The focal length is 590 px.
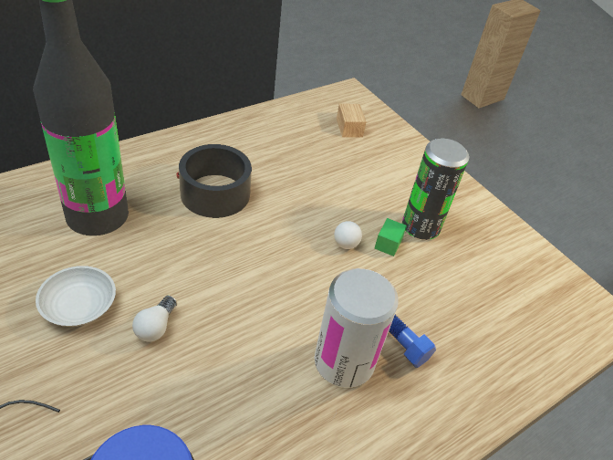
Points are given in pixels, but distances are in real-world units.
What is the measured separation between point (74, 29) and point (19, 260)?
0.278 m

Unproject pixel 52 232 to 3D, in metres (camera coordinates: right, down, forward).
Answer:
(-0.309, 0.003, 0.722)

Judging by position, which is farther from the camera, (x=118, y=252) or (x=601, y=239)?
(x=601, y=239)

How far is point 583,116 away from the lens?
248.4 centimetres

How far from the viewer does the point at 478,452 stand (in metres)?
0.585

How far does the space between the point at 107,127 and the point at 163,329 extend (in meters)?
0.225

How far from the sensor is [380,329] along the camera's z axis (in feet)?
1.790

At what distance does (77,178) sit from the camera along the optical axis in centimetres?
65.9

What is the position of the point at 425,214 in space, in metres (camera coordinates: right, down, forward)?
(0.151, -0.020, 0.747)

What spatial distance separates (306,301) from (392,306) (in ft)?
0.547

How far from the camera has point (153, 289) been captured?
26.74 inches

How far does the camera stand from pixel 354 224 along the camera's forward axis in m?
0.741

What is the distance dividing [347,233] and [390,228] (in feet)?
0.201

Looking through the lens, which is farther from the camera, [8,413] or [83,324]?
[83,324]

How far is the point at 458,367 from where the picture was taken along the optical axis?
652mm

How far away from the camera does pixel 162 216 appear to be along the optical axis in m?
0.761

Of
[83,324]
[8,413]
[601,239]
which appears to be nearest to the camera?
[8,413]
